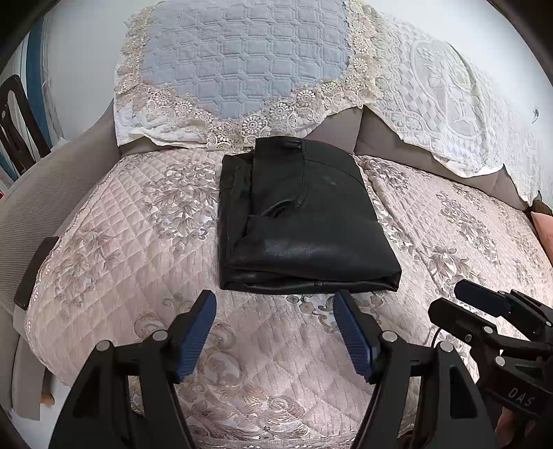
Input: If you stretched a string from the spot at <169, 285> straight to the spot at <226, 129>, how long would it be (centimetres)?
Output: 39.5
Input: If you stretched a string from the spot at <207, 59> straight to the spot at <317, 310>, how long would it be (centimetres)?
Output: 57.8
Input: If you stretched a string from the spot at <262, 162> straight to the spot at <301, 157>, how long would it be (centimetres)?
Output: 5.7
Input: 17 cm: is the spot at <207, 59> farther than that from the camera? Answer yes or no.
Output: Yes
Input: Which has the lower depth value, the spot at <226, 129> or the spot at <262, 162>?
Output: spot at <262, 162>
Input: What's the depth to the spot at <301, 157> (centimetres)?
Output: 28.7
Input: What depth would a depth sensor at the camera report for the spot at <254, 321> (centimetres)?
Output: 20.2
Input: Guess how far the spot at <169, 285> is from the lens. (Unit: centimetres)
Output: 21.8
